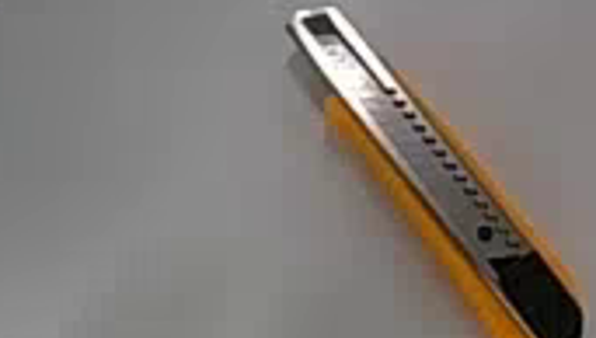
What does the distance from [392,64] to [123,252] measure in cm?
10.9

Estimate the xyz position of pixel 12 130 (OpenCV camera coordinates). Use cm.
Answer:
(-8.9, -1.3, 27.1)

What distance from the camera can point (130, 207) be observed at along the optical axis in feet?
0.858

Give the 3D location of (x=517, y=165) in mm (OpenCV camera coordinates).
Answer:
(78, -1, 260)

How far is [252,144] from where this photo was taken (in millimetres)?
266

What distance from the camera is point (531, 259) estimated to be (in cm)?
23.1

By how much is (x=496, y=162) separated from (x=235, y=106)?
92mm

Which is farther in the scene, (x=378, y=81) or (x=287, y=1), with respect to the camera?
(x=287, y=1)

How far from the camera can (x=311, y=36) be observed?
267mm

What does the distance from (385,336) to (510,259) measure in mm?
47

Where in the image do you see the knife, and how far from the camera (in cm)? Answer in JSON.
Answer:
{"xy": [447, 203], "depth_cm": 24.1}

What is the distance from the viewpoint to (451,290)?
24.8cm

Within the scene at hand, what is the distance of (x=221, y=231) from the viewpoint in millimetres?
258

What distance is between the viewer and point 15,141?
0.270 m

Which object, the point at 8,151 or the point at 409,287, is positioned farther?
the point at 8,151

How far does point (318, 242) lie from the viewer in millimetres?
255

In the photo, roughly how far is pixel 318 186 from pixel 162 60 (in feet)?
0.230
